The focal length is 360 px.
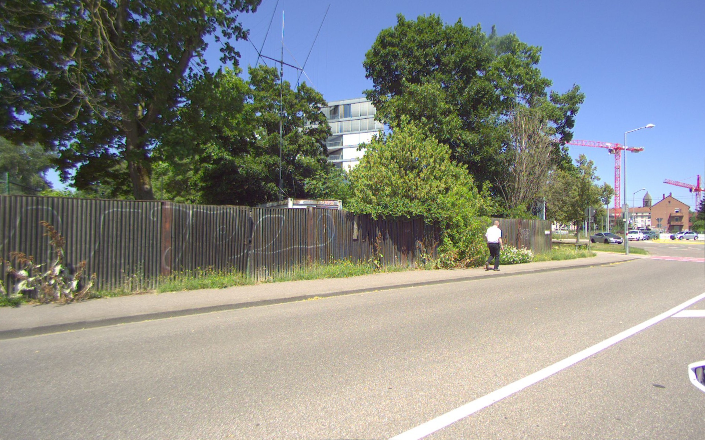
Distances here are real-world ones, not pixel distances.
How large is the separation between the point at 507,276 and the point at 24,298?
481 inches

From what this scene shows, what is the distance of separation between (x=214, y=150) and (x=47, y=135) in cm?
1334

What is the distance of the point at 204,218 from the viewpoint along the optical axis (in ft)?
30.1

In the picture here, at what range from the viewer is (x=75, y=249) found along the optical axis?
7.71 metres

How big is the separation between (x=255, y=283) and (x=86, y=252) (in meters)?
3.70

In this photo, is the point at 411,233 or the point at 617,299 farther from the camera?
the point at 411,233

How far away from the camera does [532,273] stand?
12.6 meters

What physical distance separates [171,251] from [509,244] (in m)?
14.3

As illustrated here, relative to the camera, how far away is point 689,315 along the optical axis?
632cm

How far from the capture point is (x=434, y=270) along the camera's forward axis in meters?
12.2

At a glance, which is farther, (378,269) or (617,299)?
(378,269)

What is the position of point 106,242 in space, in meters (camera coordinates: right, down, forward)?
(-5.51, 0.42, 8.02)

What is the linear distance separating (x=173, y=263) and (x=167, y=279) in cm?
46

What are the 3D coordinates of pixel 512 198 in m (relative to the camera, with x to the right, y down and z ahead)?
(8.91, -1.34, 20.51)

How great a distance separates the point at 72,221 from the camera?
7.67 metres

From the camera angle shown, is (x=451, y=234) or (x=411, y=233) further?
(x=451, y=234)

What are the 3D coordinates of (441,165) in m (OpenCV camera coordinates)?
(4.12, -2.63, 17.32)

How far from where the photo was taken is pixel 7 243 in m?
7.10

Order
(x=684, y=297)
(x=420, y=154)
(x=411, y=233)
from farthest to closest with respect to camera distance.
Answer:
(x=420, y=154) > (x=411, y=233) > (x=684, y=297)

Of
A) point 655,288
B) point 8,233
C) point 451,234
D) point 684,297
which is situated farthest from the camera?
point 451,234

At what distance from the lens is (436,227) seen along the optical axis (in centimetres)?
1466

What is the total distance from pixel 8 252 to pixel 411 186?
13.2m

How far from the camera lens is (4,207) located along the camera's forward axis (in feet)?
23.2
